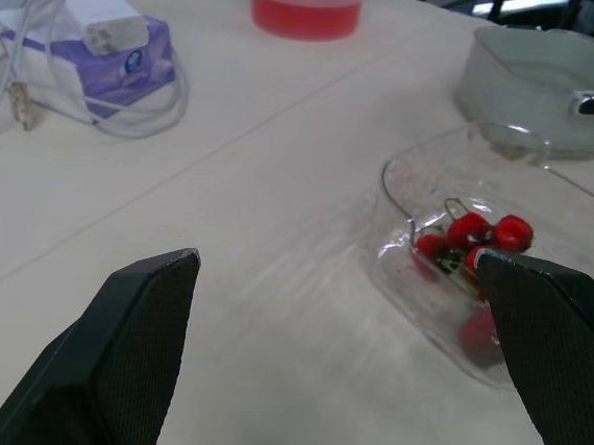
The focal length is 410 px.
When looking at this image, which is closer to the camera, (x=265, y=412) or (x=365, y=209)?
(x=265, y=412)

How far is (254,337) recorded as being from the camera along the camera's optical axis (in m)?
0.239

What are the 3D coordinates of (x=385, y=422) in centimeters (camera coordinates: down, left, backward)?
(10.5, -4.6, -21.1)

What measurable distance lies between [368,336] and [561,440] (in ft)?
0.598

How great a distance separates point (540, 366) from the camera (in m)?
0.075

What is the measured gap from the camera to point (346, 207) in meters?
0.326

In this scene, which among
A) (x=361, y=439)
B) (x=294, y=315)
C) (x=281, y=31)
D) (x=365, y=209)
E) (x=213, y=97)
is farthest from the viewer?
(x=281, y=31)

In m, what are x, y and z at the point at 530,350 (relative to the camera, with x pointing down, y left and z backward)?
(0.025, -0.046, -0.079)

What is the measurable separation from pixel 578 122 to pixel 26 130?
0.503 meters

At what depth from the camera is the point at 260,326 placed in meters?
0.245

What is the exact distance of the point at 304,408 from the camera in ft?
0.697

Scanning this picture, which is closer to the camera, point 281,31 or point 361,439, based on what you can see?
point 361,439

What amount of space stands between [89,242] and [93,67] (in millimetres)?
181

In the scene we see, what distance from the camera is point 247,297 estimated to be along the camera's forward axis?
0.850ft

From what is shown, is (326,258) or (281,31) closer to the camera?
(326,258)

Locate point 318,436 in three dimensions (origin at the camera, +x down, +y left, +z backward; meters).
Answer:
(0.107, -0.011, -0.203)

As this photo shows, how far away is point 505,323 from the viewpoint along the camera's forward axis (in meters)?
0.088

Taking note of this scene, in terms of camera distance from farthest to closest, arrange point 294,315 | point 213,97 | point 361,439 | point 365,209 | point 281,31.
point 281,31 > point 213,97 > point 365,209 > point 294,315 > point 361,439

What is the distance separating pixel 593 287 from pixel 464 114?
43.0 cm

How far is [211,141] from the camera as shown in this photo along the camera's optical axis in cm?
38.2

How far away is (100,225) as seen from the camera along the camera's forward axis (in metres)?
0.295

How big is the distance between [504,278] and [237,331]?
18.2 cm

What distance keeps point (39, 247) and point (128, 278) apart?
248mm
